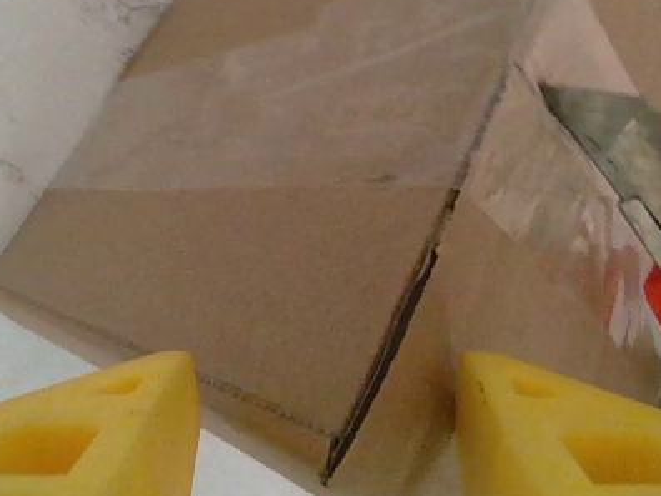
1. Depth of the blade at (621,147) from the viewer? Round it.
The blade at (621,147) sits about 4 inches away.
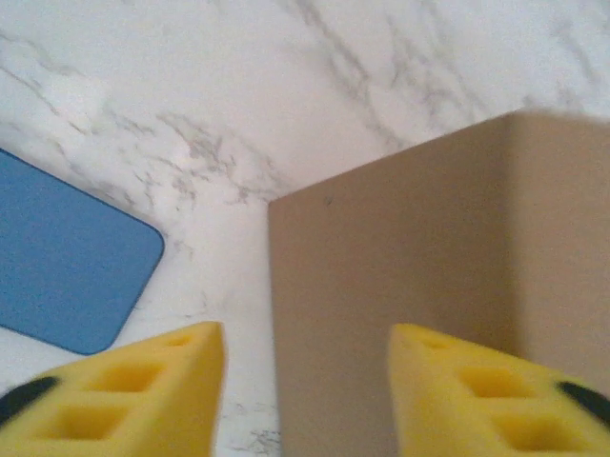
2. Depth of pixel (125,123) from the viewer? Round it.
Pixel (125,123) sits about 8 inches away.
